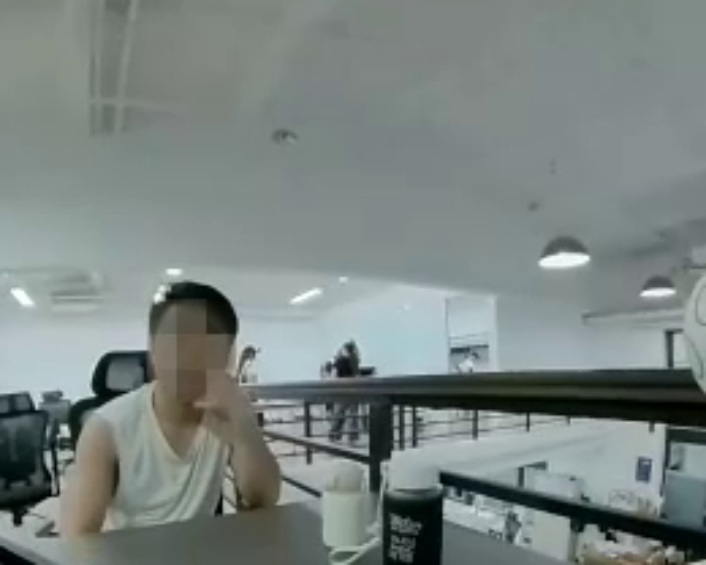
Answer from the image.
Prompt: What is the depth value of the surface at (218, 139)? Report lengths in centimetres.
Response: 365 centimetres

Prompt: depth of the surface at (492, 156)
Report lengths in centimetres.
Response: 431 centimetres

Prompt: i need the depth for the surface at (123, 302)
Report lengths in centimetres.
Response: 475 centimetres

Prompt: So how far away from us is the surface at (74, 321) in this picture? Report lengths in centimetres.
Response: 450 centimetres

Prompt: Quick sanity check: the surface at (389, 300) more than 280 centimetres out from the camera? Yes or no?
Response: yes

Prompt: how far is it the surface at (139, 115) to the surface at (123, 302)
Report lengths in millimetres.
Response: 2477 millimetres

